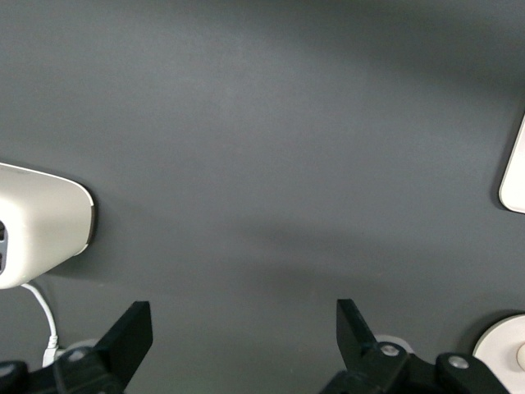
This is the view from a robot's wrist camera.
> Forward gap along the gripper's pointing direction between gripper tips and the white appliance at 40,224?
Still 23.7 centimetres.
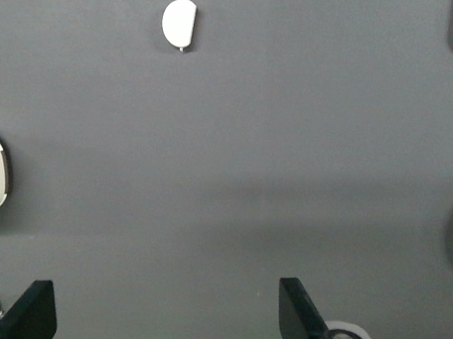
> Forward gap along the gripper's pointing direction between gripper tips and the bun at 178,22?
Still 38.5 centimetres.
